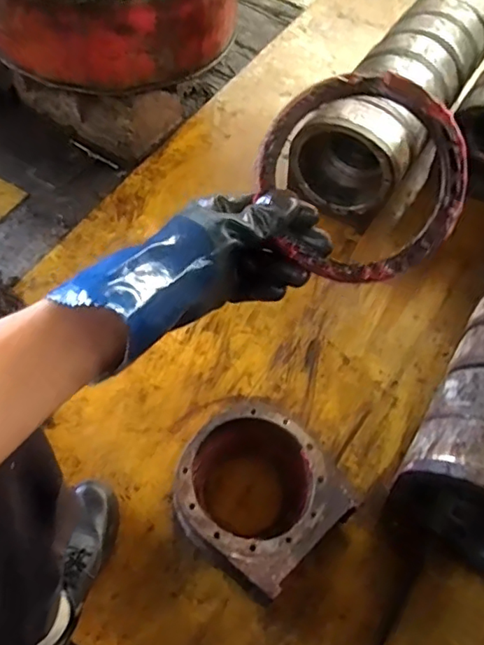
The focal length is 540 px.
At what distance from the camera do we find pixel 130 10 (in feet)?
3.04

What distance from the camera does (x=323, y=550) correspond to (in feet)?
2.73

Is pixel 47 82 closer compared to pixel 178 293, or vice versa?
pixel 178 293

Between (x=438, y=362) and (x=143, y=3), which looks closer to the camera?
(x=143, y=3)

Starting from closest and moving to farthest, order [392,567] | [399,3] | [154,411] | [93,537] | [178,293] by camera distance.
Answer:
[178,293] → [93,537] → [392,567] → [154,411] → [399,3]

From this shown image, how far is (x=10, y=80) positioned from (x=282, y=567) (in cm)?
118.6

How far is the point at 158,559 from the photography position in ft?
2.63

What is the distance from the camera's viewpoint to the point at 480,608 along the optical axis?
2.709 feet

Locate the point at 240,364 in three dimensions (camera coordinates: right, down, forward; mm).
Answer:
(-3, 76, 988)

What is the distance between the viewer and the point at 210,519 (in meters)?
0.75

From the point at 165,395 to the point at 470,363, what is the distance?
0.49 metres

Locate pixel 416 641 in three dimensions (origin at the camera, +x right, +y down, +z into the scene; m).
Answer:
(0.239, 0.440, 0.775)

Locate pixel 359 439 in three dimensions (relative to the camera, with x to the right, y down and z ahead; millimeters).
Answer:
(198, 199, 945)

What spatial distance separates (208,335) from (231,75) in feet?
2.57

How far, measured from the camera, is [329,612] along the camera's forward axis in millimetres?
792

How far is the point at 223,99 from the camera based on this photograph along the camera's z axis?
135.0 cm

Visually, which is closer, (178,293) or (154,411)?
(178,293)

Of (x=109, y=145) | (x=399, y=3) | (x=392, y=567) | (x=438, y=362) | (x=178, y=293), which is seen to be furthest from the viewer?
(x=399, y=3)

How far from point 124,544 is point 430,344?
0.66m

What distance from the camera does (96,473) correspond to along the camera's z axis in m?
0.85

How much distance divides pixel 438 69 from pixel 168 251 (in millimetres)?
997

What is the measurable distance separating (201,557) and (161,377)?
306 millimetres

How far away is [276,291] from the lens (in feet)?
1.48
